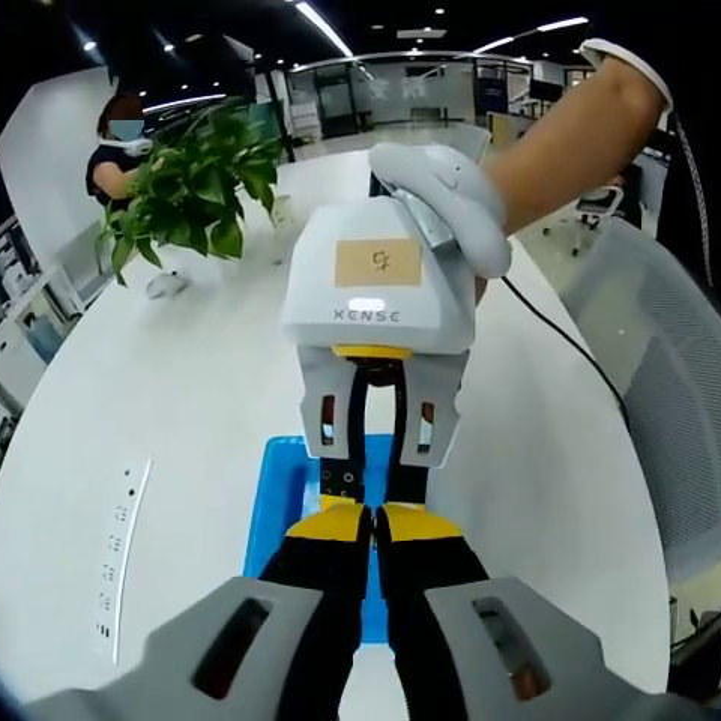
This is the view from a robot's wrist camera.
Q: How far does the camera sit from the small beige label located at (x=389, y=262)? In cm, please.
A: About 9.1 cm.
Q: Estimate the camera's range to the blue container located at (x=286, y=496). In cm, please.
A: About 27.2 cm.
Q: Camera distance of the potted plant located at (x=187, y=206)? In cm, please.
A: About 41.6 cm.
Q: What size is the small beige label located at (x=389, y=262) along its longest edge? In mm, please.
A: About 26 mm.
